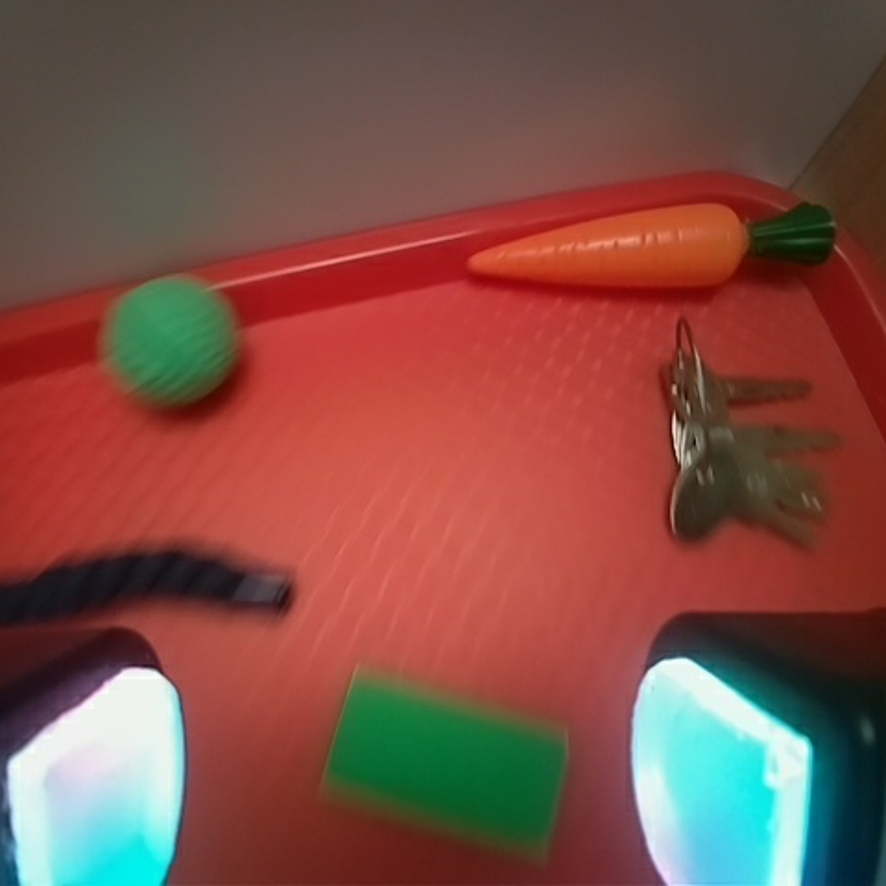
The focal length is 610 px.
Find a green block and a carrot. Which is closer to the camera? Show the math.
Green block: at (443, 765), depth ≈ 16.4 cm
Carrot: at (641, 246), depth ≈ 20.2 cm
Compare the depths: 16.4 < 20.2
Closer to the camera: green block
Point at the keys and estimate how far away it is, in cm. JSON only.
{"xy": [733, 453], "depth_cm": 19.4}
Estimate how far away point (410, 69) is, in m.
0.161
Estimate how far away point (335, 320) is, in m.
0.218
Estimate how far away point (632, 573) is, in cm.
18.9
